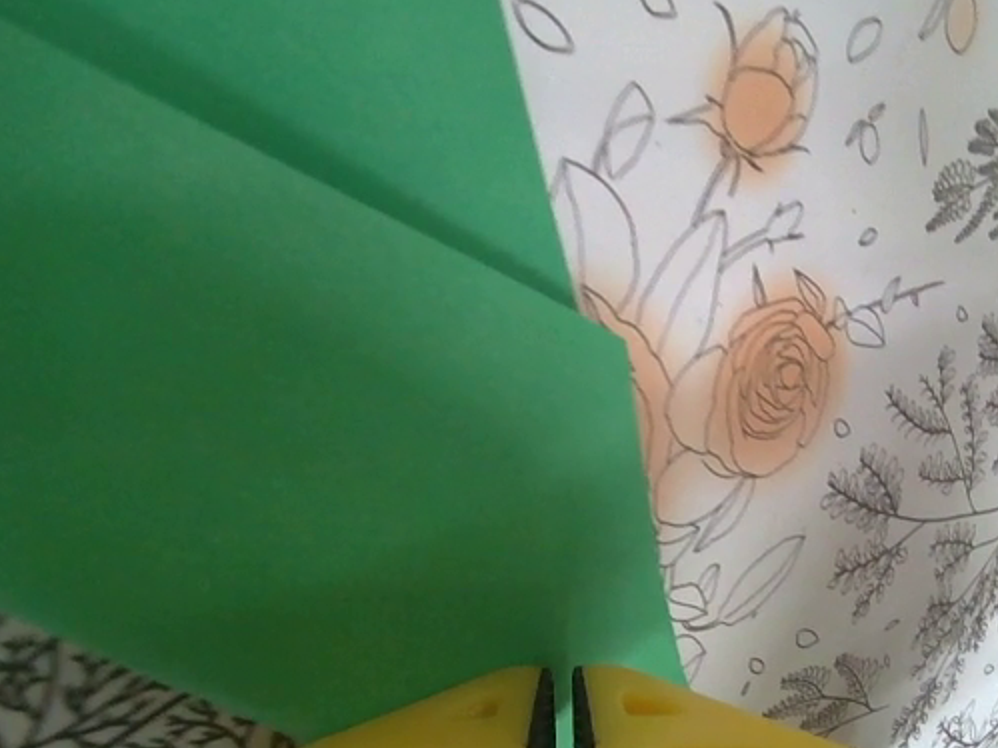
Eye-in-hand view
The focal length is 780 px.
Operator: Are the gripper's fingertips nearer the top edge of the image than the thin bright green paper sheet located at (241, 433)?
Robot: No.
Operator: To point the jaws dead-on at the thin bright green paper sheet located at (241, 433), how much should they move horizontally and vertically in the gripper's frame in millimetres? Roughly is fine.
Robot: Move 28 millimeters to the left and 42 millimeters up to align with the thin bright green paper sheet located at (241, 433).
